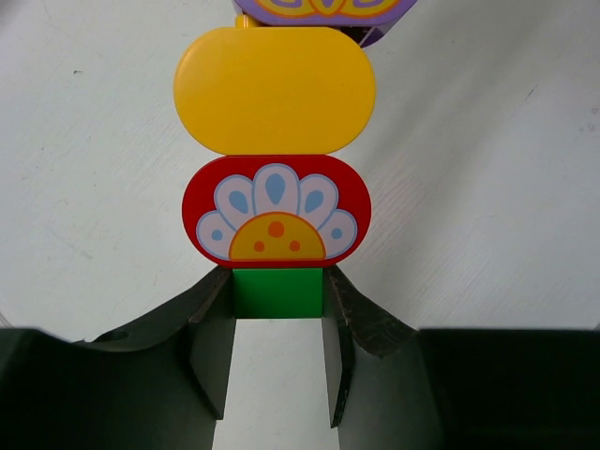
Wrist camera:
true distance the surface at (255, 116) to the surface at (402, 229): 23.6 cm.
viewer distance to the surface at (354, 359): 7.0 cm.
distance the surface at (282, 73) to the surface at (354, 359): 8.4 cm.
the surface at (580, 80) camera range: 31.1 cm.
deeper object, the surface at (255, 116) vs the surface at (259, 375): The surface at (259, 375).
